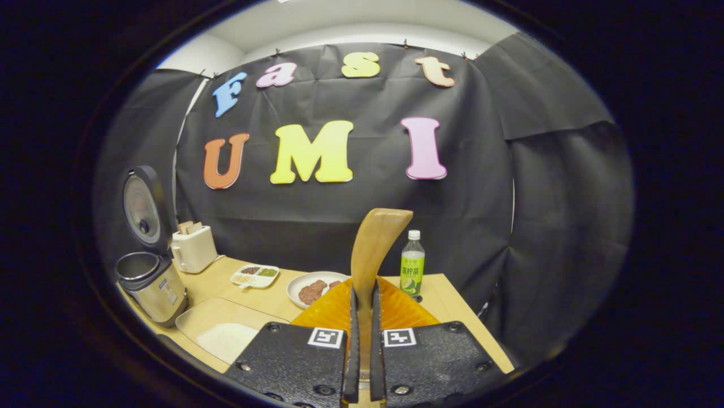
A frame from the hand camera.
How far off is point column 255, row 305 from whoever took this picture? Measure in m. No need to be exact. Estimated at 0.35m.
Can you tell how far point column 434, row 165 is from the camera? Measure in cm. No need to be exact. Point column 434, row 165 sits about 64cm away.
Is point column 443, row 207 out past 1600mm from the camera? no
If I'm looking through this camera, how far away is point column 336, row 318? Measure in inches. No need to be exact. That's 3in.
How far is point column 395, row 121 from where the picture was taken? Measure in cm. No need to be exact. Maybe 67cm.
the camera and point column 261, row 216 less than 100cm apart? yes
